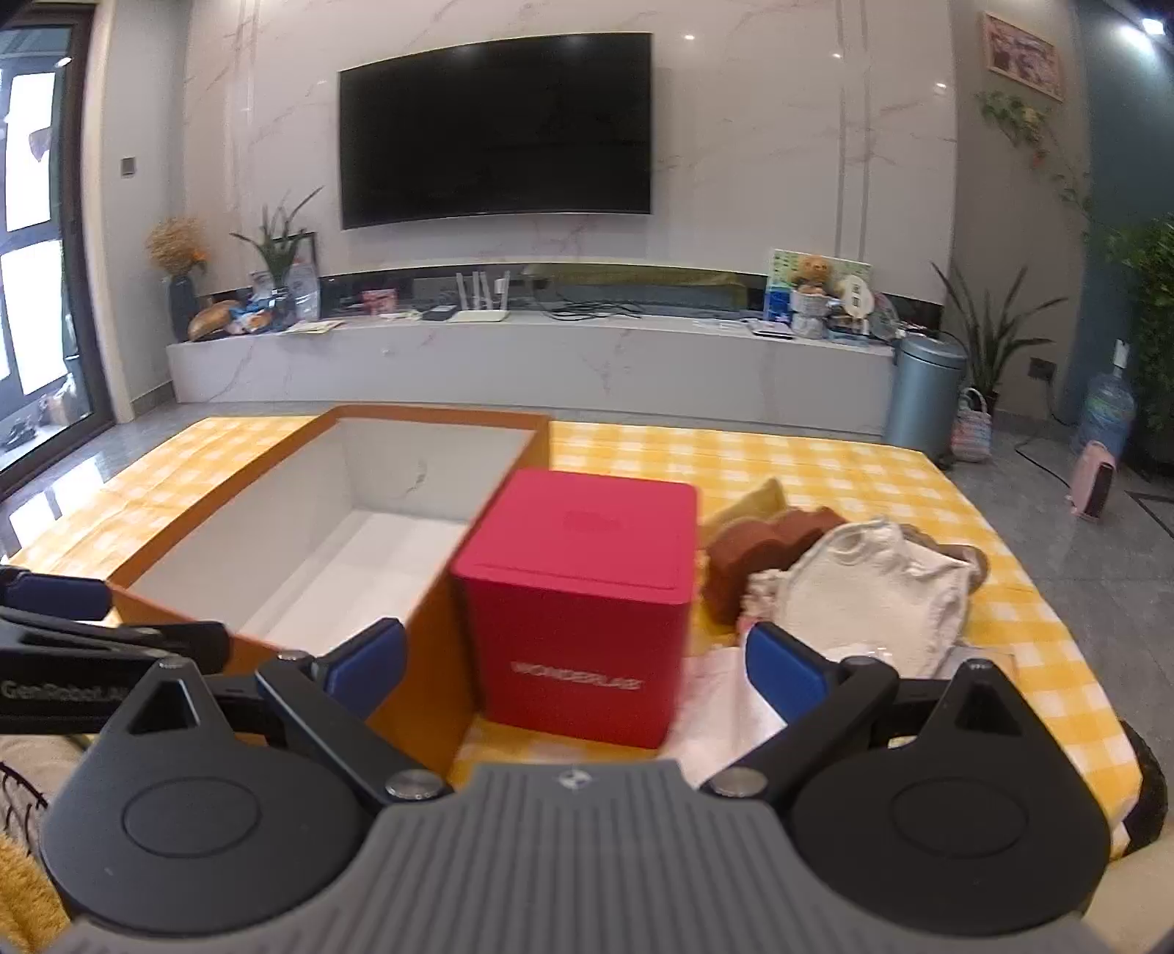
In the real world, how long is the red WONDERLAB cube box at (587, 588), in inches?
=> 6 in
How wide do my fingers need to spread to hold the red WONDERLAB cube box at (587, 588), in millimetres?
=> 106 mm
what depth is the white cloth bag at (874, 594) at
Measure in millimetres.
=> 323 mm
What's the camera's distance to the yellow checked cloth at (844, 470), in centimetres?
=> 57 cm
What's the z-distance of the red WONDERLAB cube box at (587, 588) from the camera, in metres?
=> 0.24 m
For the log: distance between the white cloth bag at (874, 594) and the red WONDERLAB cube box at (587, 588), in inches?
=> 8 in
